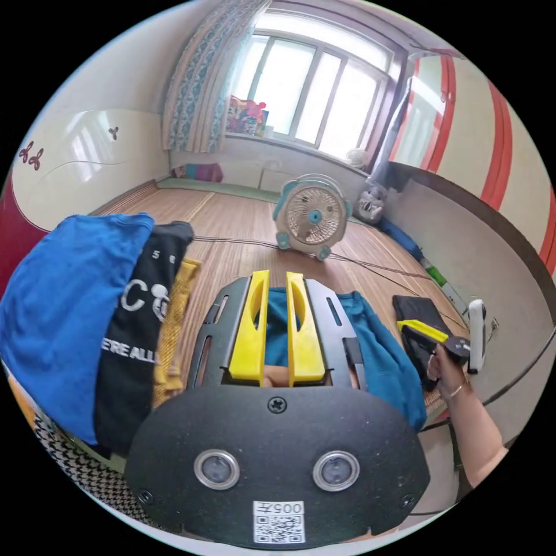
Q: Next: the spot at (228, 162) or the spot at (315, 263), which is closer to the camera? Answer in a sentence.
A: The nearer one is the spot at (315, 263).
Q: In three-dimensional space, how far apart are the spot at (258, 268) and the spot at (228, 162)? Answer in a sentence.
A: I'd say 1474 mm.
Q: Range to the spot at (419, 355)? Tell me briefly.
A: Looks like 384 mm.
